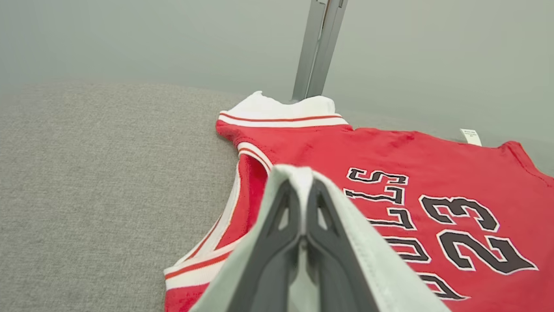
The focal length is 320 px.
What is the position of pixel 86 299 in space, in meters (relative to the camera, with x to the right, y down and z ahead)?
(-0.115, 0.087, 0.189)

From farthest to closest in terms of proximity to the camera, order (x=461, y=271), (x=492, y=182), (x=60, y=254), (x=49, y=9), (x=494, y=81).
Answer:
1. (x=494, y=81)
2. (x=49, y=9)
3. (x=492, y=182)
4. (x=461, y=271)
5. (x=60, y=254)

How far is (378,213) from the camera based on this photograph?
0.922 feet

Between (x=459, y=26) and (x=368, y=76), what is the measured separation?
230 mm

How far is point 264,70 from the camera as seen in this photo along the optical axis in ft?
2.501

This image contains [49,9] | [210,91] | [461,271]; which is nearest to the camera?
[461,271]

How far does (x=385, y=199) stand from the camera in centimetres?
29.7

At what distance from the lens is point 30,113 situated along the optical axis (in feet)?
1.140

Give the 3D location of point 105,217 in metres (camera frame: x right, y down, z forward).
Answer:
(-0.127, 0.046, 0.239)

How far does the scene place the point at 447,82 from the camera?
0.790 meters

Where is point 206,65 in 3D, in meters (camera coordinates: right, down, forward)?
(-0.163, -0.210, 0.754)

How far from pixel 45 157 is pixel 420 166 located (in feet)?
1.244

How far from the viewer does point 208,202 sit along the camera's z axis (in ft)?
0.871

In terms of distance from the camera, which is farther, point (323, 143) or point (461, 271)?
point (323, 143)

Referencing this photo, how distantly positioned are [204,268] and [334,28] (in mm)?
649

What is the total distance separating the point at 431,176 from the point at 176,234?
0.896ft

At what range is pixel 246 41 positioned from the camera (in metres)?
0.727

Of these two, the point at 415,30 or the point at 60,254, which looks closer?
the point at 60,254

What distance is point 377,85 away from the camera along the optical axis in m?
0.791

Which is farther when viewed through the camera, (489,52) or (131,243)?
(489,52)

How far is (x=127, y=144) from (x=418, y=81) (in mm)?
710

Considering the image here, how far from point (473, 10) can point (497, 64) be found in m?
0.163

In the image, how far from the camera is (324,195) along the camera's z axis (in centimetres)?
9.2
